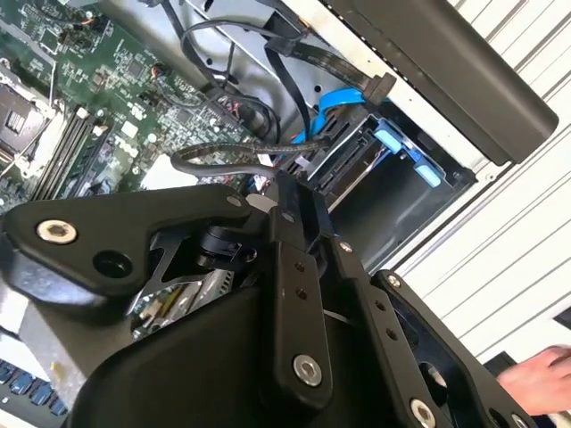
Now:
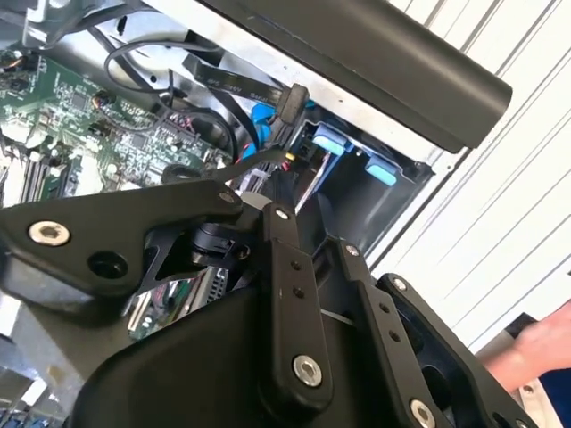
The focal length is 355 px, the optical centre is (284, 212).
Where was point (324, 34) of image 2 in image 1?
[409, 38]
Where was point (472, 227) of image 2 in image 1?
[477, 256]
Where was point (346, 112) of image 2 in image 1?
[412, 111]
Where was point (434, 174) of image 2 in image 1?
[476, 181]
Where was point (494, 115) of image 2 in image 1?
[539, 138]
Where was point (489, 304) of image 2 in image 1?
[479, 333]
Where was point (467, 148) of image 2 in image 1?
[510, 162]
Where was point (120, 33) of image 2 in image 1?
[206, 9]
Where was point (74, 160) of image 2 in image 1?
[116, 124]
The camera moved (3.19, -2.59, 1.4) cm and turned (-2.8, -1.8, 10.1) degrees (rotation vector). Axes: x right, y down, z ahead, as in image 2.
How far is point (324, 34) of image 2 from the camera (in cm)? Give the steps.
In image 1: (409, 38)
Lens distortion: small
With the camera's turn undone = (409, 38) rotated by (2.8, 1.8, -10.1) degrees = (390, -7)
Disparity in x = 390 - 324 = 66 px
Pixels from centre = 390 - 284 = 106 px
Depth = (focal length * move right - pixels from centre * move ahead) / disparity = (355 * 3.19 - 106 * 1.4) / 66 = (1132.45 - 148.4) / 66 = 984.05 / 66 = 14.9 cm
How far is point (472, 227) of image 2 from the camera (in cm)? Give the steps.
In image 1: (477, 256)
Lens distortion: small
With the camera's turn undone = (477, 256) rotated by (2.8, 1.8, -10.1) degrees = (494, 203)
Disparity in y = 203 - 227 = -24 px
Pixels from centre = 203 - 212 = -9 px
Depth = (focal length * move down - pixels from centre * move ahead) / disparity = (355 * (-2.59) - (-9) * 1.4) / (-24) = (-919.45 - (-12.6)) / (-24) = -906.85 / (-24) = 37.8 cm
